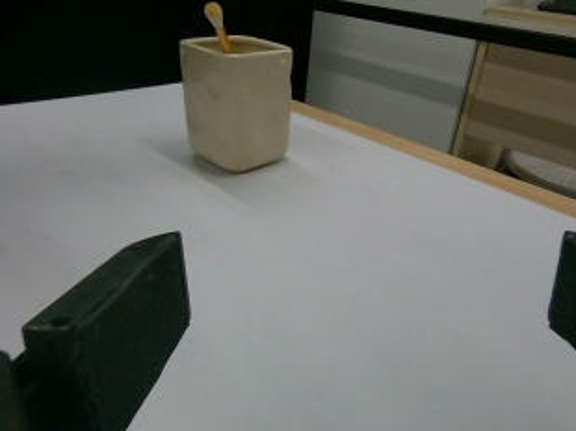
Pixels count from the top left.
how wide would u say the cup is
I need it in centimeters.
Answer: 9.7 centimeters
